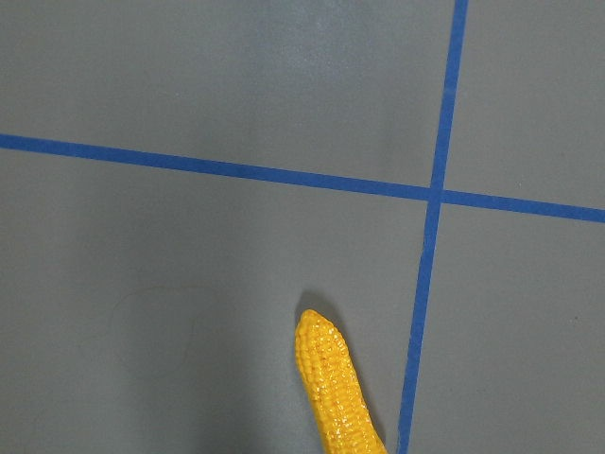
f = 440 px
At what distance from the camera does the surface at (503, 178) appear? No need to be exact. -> around 0.33 m
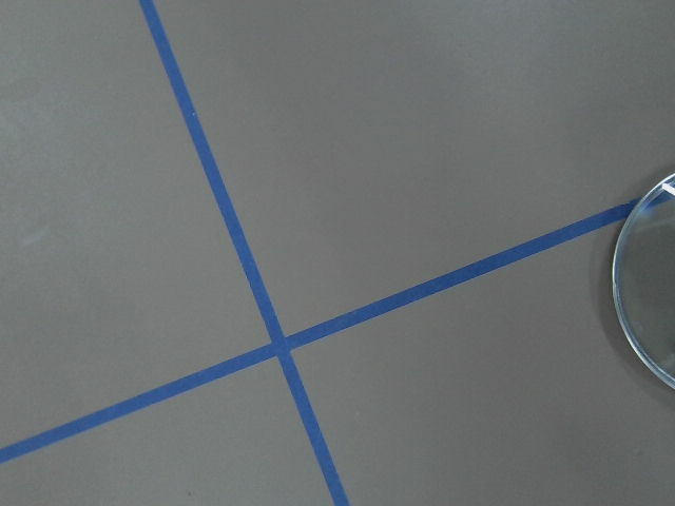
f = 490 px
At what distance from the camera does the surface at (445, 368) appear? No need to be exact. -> around 0.36 m
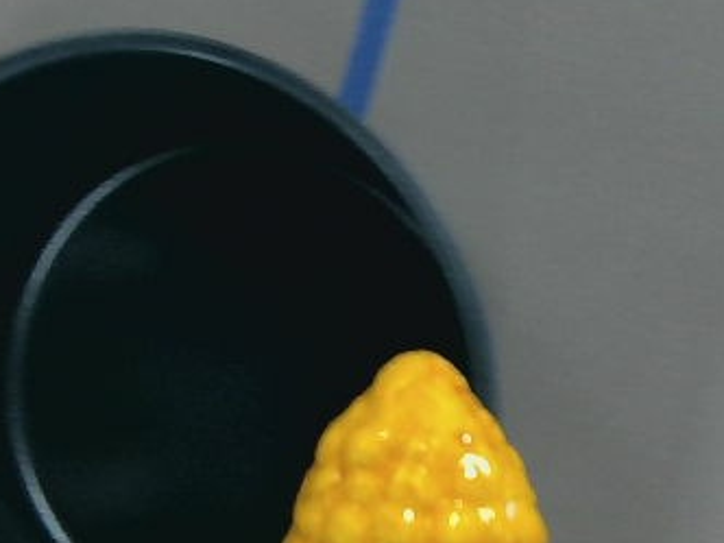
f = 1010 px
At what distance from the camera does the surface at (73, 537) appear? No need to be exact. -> around 0.32 m
